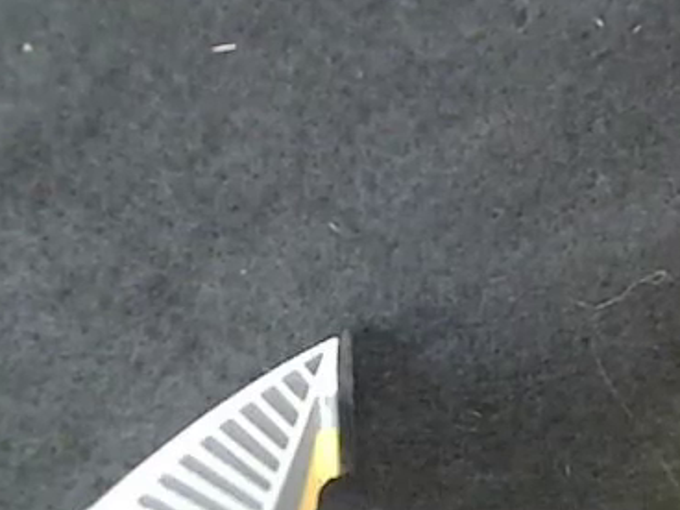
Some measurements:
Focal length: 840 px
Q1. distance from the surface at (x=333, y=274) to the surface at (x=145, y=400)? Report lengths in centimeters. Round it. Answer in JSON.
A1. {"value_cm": 3}

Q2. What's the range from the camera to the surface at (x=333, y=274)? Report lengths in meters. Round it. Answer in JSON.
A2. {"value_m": 0.12}

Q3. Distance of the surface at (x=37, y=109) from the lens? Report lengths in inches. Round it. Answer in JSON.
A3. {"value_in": 5}

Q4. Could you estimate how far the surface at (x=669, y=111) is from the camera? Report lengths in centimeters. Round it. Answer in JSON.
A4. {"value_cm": 11}

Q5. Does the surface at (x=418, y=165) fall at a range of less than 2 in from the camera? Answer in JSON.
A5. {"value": false}

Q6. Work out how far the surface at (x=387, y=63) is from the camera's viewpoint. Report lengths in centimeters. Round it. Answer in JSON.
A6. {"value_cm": 12}

